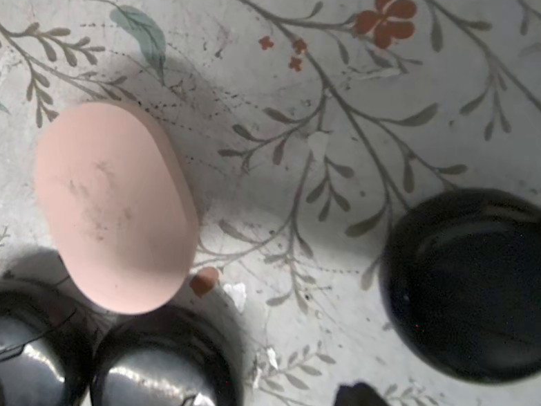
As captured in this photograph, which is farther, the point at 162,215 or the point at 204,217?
the point at 204,217

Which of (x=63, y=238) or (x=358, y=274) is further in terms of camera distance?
(x=358, y=274)

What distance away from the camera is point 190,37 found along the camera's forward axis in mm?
141

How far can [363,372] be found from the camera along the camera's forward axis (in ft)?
0.54

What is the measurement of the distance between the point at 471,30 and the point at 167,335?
122 mm

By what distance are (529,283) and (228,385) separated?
8.5 centimetres

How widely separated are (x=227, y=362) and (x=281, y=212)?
0.151 ft

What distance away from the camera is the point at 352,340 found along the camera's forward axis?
163mm

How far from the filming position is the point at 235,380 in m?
0.15

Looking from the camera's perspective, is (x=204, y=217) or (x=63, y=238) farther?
(x=204, y=217)

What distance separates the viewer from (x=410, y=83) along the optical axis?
0.15 metres

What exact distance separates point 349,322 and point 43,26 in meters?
0.14

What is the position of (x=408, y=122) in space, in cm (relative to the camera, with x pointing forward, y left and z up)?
(14.8, -3.9, 2.3)

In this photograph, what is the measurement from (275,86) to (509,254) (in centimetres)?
7.4

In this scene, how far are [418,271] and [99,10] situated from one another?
119 mm

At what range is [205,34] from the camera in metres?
0.14

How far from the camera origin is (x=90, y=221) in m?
0.13

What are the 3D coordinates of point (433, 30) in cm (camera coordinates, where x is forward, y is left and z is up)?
(14.3, -4.6, 4.8)

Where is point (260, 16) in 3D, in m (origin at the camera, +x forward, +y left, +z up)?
(0.141, 0.004, 0.054)

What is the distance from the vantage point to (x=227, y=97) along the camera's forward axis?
146 mm

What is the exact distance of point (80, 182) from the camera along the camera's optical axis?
0.430 feet
